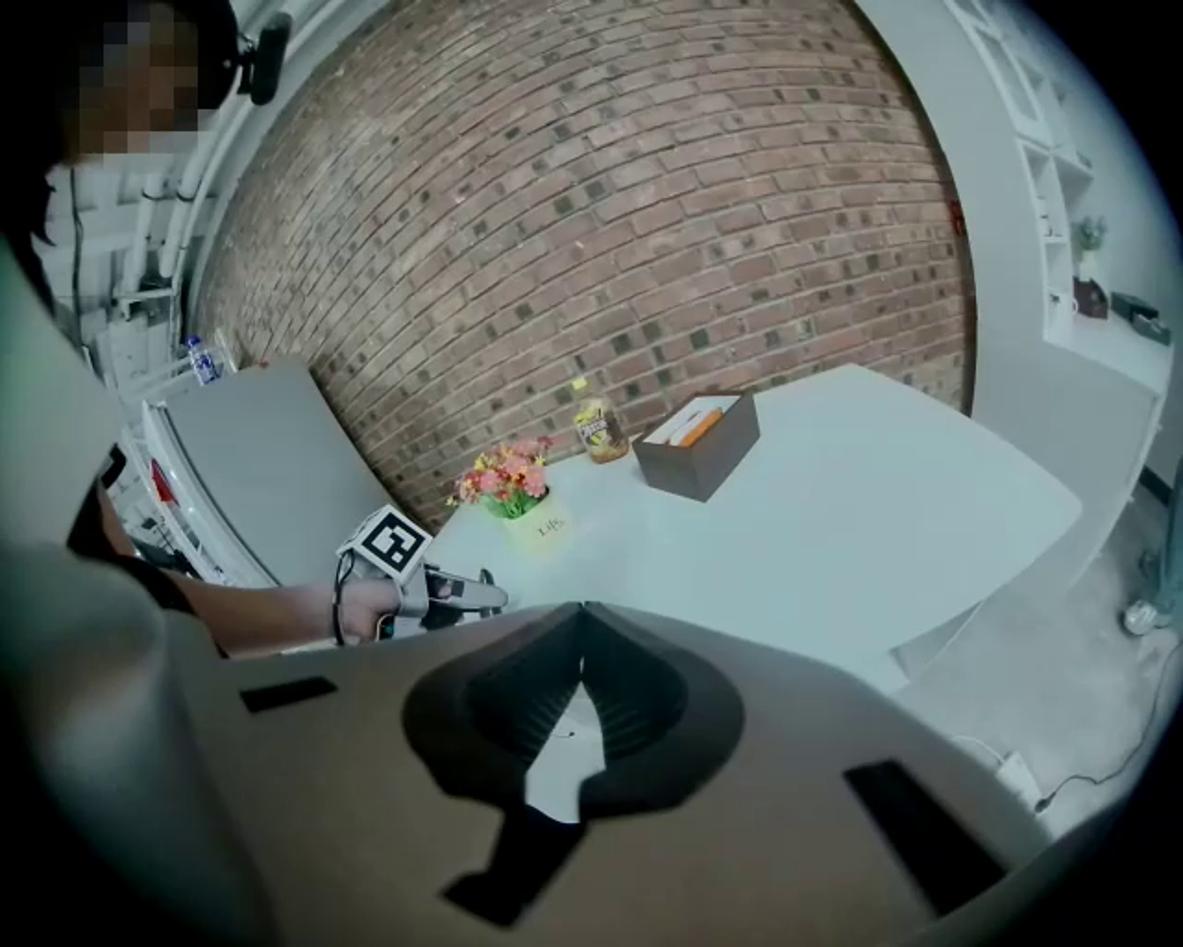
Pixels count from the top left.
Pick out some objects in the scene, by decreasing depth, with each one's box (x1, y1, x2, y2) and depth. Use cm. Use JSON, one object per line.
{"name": "yellow-capped bottle", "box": [571, 377, 628, 462], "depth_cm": 61.1}
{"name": "dark brown box", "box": [634, 392, 760, 501], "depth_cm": 38.0}

